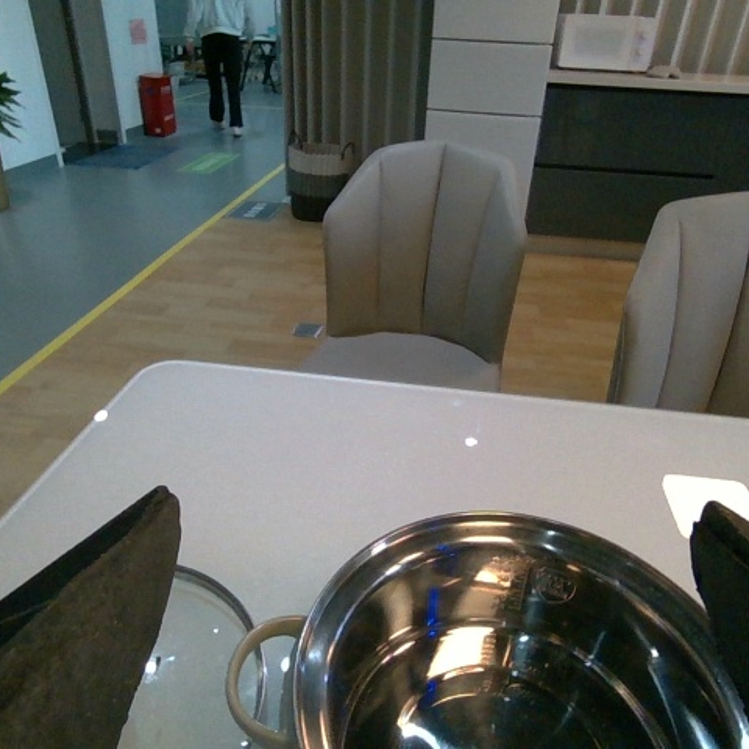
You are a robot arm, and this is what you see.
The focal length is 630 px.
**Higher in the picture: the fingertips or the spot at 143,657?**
The fingertips.

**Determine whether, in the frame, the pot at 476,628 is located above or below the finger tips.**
Below.

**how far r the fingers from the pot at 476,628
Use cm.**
34.3 centimetres.

